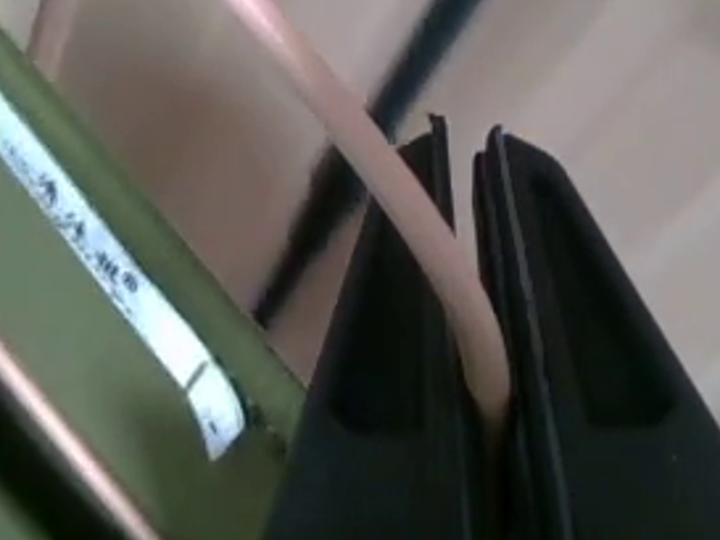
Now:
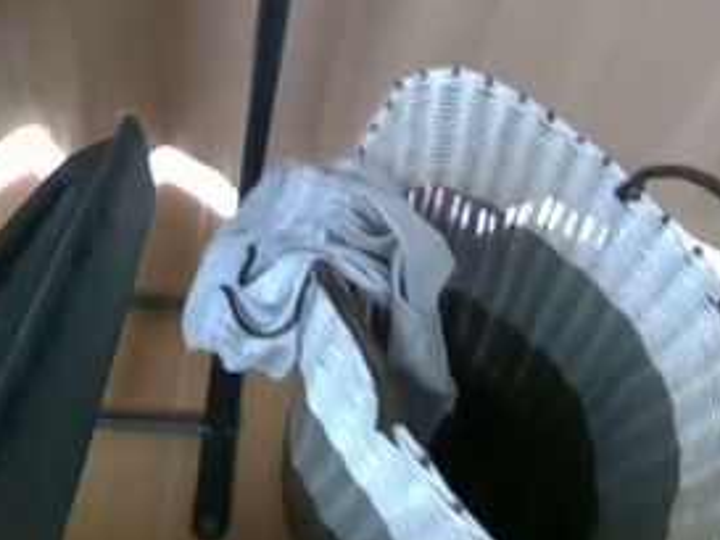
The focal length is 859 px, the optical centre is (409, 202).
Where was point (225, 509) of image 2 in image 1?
out of view
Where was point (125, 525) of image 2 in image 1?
out of view
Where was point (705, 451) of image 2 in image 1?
out of view
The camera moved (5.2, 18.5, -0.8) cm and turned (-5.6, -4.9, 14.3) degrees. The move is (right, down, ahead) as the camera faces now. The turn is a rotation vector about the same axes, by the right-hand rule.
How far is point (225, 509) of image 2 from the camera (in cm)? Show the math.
Same point in image 1: out of view, so can't triangulate
Estimated depth ≈ 94.3 cm
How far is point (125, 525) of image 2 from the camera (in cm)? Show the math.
Same point in image 1: out of view, so can't triangulate
Estimated depth ≈ 91.2 cm
